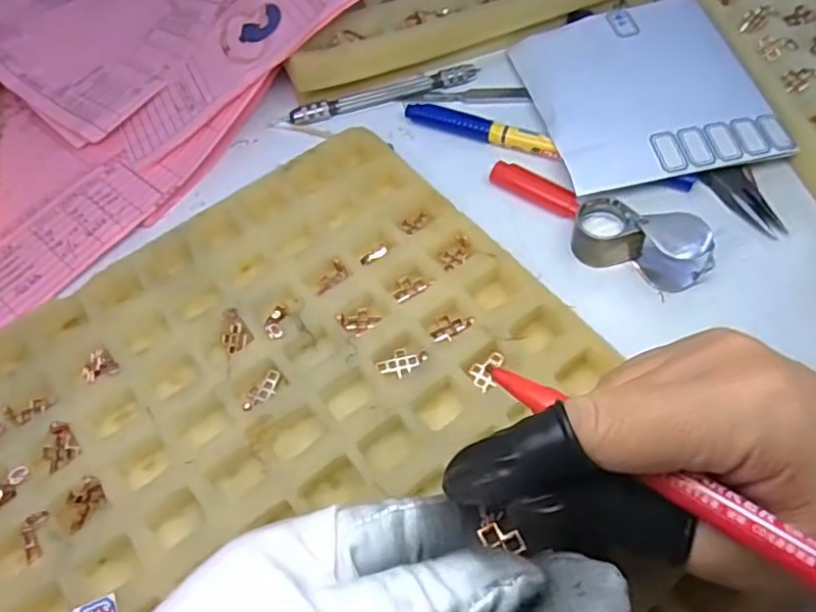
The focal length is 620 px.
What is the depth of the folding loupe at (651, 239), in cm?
27.2
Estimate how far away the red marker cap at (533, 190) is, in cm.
30.2
